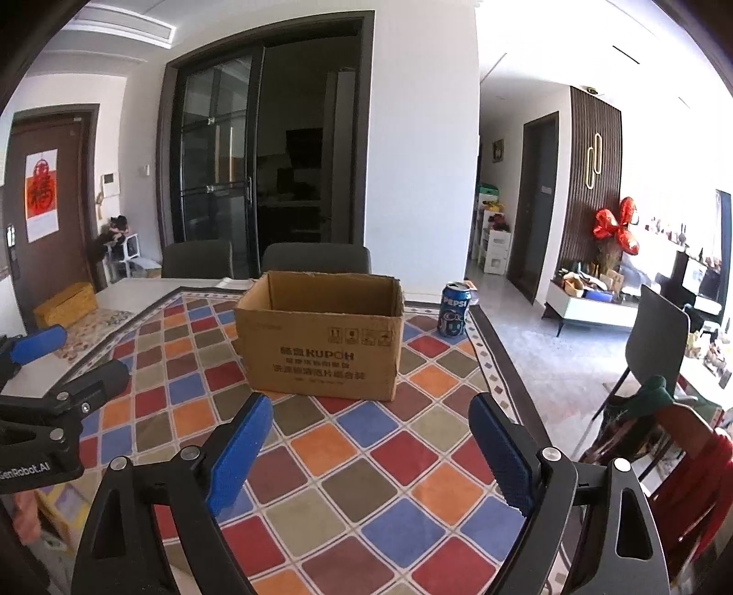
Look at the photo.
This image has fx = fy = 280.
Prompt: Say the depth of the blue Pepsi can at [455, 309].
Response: Close to 56.7cm.

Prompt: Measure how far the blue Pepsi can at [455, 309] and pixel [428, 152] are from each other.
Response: Around 113.5cm, point to point.

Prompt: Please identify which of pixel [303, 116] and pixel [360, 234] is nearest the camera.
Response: That's pixel [360, 234].

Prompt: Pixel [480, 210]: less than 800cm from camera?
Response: Yes

